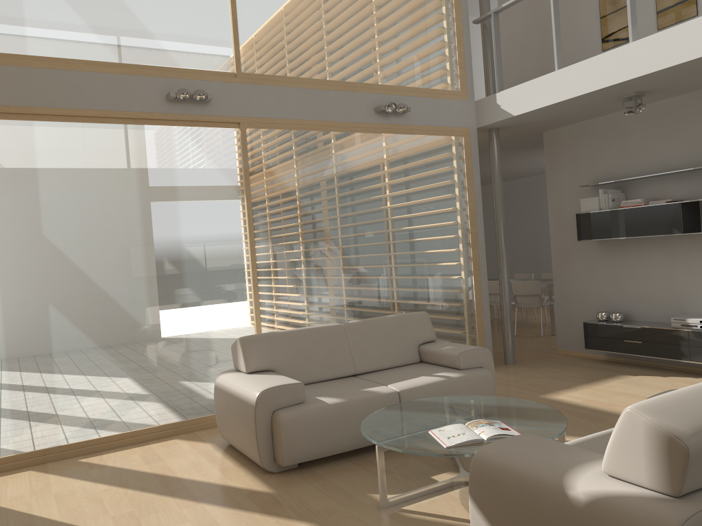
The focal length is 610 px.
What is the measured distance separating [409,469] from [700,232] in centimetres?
361

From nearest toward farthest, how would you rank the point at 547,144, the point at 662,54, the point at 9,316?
1. the point at 9,316
2. the point at 662,54
3. the point at 547,144

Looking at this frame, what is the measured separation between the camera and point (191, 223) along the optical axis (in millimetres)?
5219

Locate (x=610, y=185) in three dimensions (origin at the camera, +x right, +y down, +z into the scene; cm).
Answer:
(283, -85, 664)

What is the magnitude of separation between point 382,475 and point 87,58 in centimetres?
390

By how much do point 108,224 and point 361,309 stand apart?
2463 millimetres

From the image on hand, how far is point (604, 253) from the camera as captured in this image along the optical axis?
22.2 feet

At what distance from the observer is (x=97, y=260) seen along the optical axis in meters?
4.84

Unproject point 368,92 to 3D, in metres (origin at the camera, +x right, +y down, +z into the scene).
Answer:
(0.18, -1.72, 6.10)

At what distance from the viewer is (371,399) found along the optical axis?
4216 mm

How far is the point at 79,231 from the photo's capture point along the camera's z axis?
4.78 metres

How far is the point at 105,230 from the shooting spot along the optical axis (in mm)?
4872

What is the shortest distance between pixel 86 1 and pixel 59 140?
1151 mm

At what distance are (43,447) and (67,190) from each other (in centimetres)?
198

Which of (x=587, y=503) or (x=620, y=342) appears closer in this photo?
(x=587, y=503)

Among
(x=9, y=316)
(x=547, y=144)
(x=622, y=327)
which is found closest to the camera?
(x=9, y=316)

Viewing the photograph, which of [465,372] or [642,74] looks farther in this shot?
[642,74]

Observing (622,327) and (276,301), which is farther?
(622,327)

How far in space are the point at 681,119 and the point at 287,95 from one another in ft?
12.5

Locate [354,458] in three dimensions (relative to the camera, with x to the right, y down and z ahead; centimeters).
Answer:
(2, 135, 419)

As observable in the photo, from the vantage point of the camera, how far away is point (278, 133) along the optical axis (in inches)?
221

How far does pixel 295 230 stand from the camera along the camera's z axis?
5676 millimetres

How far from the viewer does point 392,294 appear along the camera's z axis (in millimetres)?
6196
